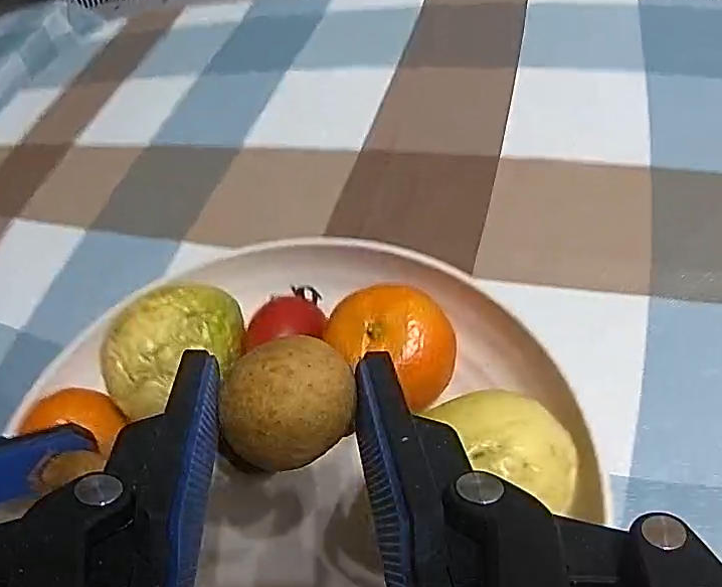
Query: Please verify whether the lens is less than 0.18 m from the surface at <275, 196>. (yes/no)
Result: No
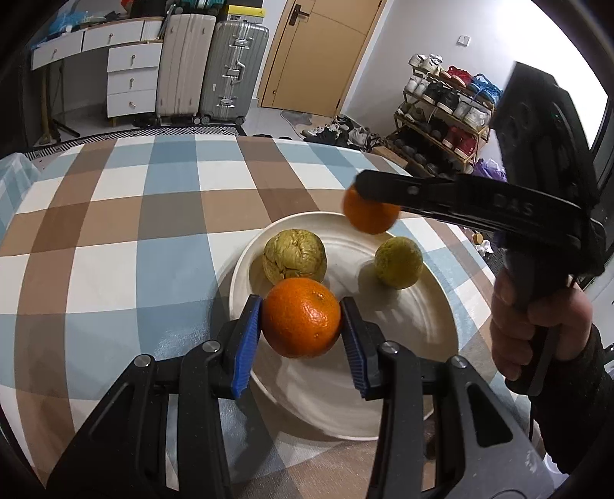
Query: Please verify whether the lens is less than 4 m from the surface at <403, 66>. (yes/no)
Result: Yes
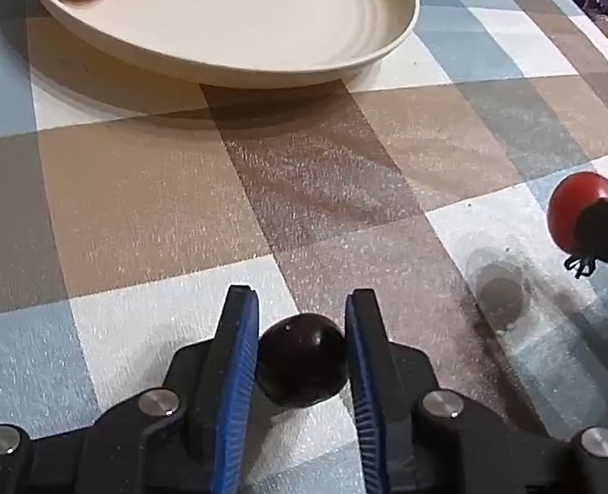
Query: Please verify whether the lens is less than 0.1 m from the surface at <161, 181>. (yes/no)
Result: No
